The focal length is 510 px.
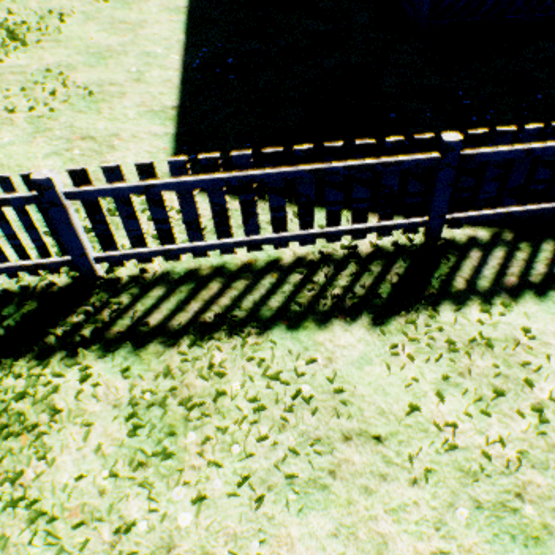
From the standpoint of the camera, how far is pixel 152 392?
4390 millimetres

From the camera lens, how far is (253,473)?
391 cm

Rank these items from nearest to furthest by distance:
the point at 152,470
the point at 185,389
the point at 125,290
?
the point at 152,470 → the point at 185,389 → the point at 125,290

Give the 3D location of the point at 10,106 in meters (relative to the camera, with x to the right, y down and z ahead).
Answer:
(-3.91, -2.57, 7.76)

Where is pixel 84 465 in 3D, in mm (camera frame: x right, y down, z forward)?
(-1407, 1381, 4086)

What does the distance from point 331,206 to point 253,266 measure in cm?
103

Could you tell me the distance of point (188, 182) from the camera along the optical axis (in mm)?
4534

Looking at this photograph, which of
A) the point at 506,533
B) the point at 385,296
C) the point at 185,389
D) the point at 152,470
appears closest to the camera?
the point at 506,533

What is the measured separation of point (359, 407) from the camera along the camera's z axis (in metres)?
4.17

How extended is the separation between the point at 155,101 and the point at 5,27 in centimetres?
427

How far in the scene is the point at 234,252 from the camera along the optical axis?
209 inches

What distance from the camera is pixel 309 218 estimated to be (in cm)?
503

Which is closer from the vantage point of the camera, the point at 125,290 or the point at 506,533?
the point at 506,533

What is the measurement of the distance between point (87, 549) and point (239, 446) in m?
1.15

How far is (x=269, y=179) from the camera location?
457cm

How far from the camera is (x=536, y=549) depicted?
3.40 m

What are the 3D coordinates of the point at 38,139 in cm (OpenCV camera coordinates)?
(-320, -190, 711)

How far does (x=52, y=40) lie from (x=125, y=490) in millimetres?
8473

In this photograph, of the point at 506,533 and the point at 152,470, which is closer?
the point at 506,533

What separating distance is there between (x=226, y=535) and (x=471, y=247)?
3.54m

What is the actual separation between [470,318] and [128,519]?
127 inches

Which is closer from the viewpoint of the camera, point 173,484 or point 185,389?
point 173,484

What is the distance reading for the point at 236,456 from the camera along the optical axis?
4.01 m
